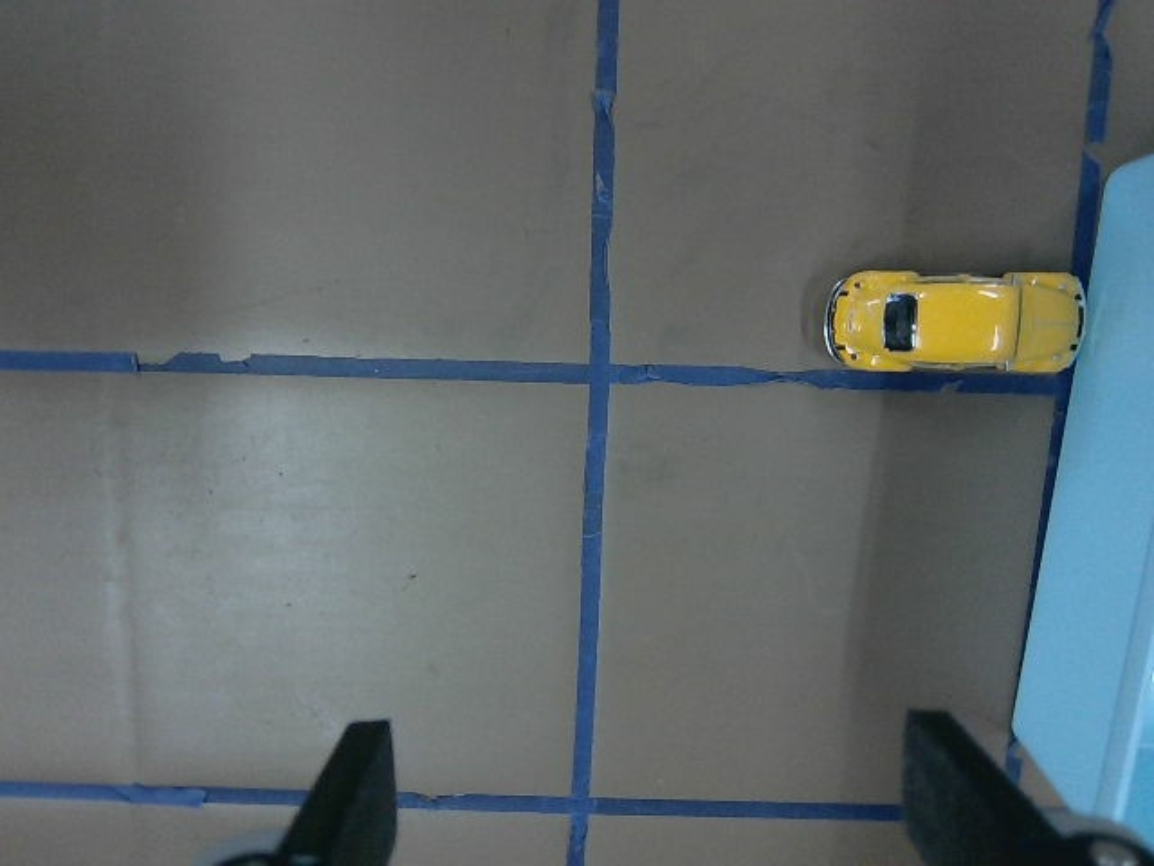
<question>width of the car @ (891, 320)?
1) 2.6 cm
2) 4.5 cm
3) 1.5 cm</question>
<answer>2)</answer>
